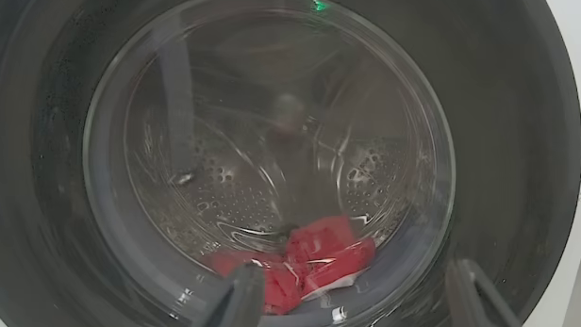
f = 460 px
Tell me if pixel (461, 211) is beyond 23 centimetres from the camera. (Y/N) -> Y
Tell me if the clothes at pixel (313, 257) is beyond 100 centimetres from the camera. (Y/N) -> N
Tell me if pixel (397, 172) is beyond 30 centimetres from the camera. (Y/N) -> Y
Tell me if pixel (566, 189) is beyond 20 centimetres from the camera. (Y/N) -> Y
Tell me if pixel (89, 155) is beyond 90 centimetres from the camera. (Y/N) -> N
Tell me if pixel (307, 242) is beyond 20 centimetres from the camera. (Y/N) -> Y
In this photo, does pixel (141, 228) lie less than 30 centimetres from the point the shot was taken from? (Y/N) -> N
